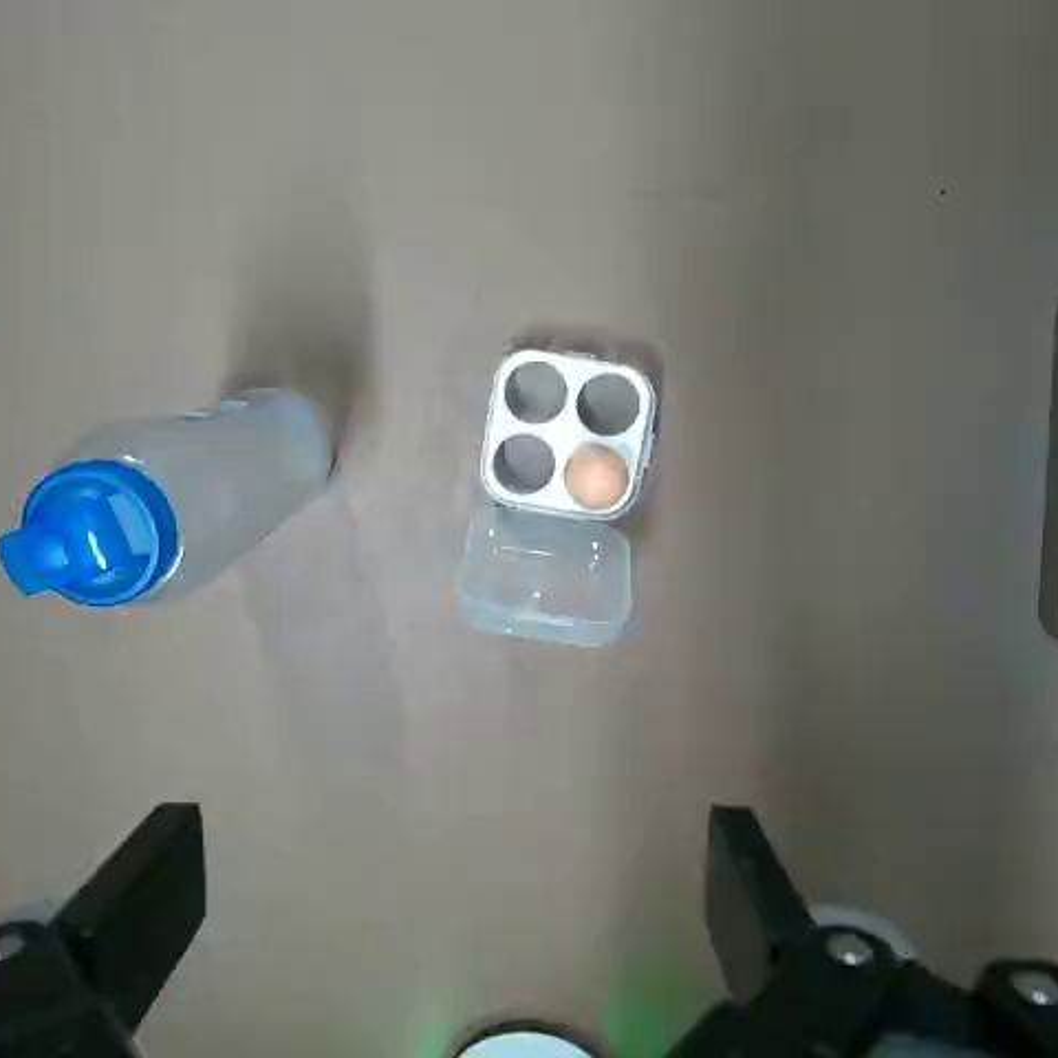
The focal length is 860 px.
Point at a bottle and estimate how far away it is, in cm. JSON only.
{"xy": [153, 505], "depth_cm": 36.4}
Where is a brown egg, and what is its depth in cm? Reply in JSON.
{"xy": [598, 474], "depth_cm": 54.2}
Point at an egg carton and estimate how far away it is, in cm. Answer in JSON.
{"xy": [558, 402], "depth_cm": 56.1}
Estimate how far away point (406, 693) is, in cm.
63.7
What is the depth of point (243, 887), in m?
0.687
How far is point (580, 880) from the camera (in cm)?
66.9
